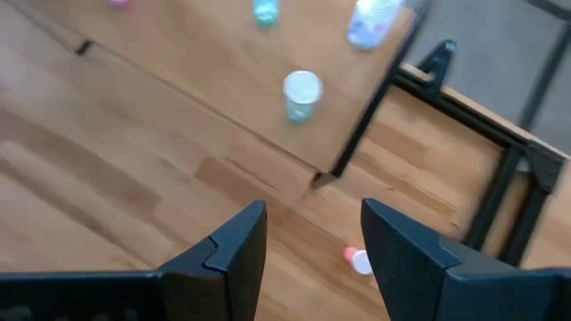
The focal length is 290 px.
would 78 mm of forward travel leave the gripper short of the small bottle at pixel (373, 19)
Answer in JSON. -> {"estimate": true}
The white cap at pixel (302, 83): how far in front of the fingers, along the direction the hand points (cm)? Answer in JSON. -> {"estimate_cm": 13}
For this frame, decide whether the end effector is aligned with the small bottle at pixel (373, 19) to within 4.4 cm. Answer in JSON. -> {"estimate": false}
